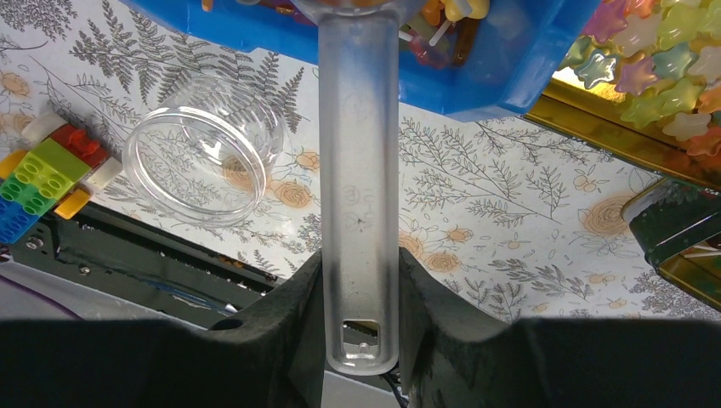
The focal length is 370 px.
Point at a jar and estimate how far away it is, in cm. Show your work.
Pixel: (203, 144)
Edge pixels: (156, 109), (262, 194)
Size in pixels = √((262 − 156)² + (194 − 109)²) = 136 px
Physical size ≈ 9.9 cm
Depth = focal length × physical size ÷ size in pixels = 370 × 9.9 ÷ 136 = 26.9 cm
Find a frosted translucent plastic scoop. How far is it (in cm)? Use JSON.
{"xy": [359, 23], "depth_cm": 10.3}
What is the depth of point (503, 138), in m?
0.25
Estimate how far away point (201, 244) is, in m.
0.36
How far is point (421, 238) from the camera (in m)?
0.32
